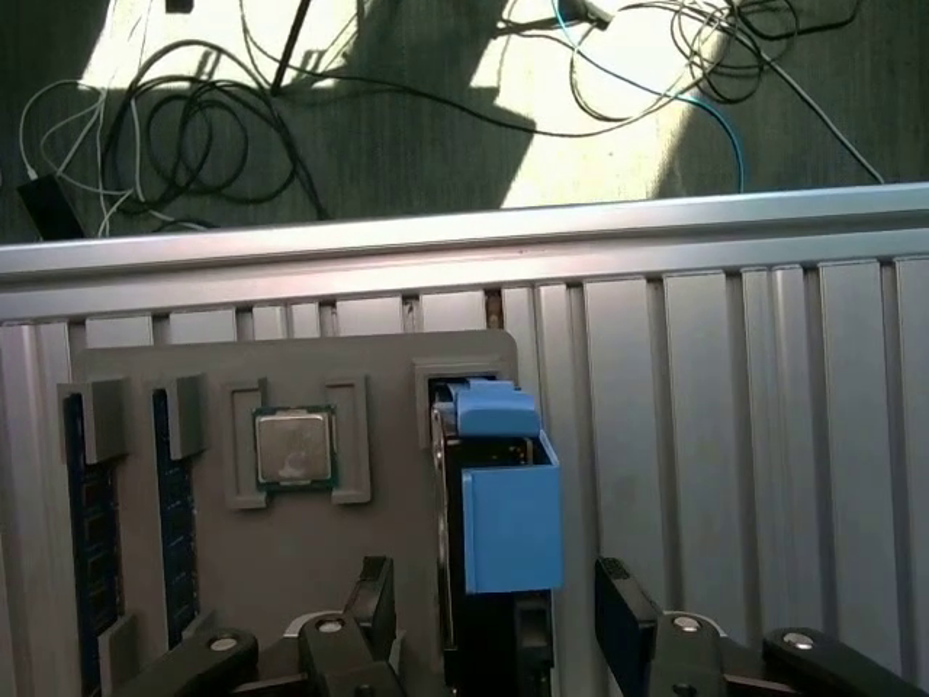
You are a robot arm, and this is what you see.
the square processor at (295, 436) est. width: 0.03 m
